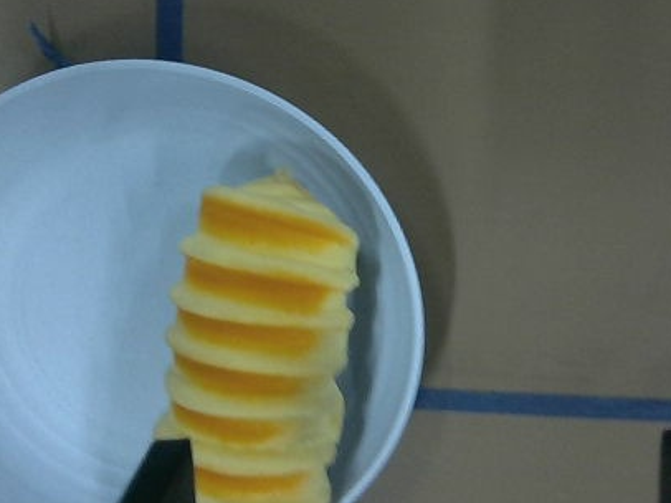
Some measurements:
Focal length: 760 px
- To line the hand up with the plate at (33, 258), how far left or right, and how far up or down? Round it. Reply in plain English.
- Move 14cm left and 1cm up.
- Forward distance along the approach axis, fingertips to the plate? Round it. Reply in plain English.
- The plate is 14cm ahead.
